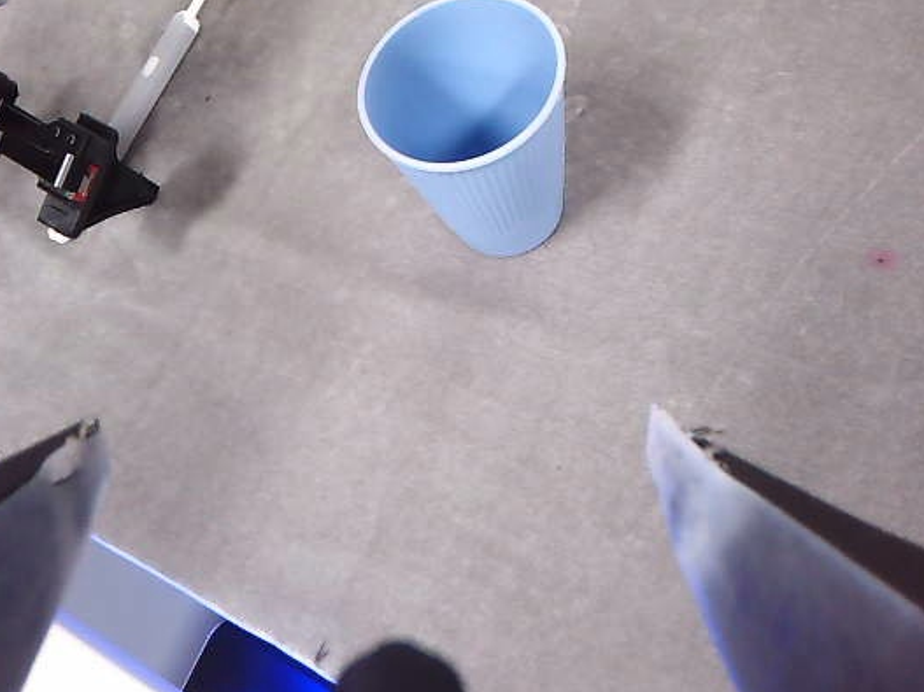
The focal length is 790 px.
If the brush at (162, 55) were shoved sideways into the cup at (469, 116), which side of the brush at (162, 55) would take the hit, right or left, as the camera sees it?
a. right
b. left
a. right
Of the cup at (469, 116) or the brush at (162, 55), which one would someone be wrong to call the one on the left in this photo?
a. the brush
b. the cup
b. the cup
